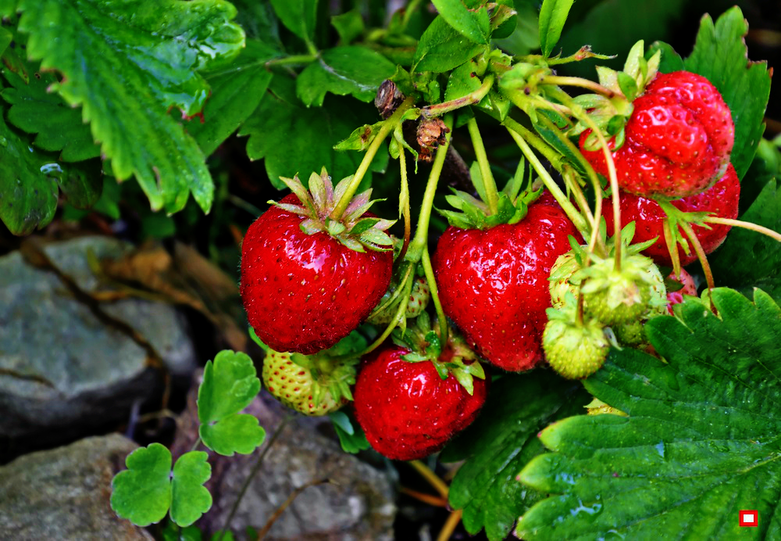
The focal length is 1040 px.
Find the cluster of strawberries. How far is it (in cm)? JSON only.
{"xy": [476, 279], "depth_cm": 21.3}
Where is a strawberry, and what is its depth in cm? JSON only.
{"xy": [314, 268], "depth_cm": 20.3}
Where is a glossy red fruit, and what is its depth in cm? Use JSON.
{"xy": [502, 284], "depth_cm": 21.1}
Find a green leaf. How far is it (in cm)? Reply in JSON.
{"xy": [733, 80], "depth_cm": 24.6}
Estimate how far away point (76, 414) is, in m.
0.294
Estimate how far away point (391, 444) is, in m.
0.227
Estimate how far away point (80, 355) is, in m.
0.296
